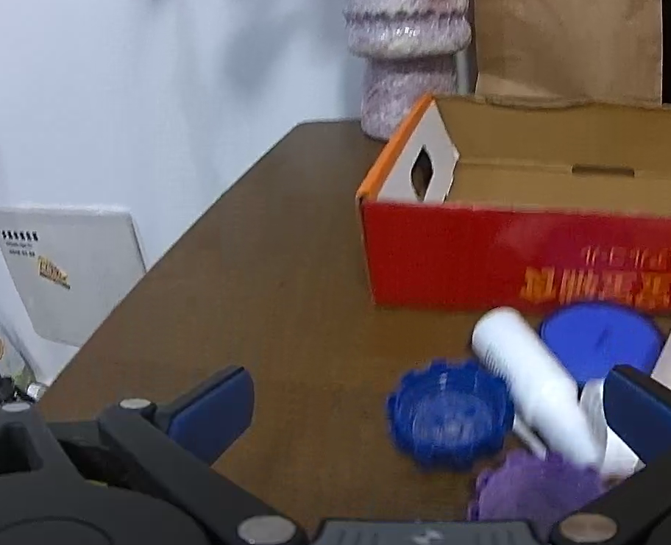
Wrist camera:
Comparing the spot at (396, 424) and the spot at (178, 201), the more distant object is the spot at (178, 201).
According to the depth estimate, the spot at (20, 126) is 87.4cm from the camera.
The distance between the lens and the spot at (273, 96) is 70.7cm.
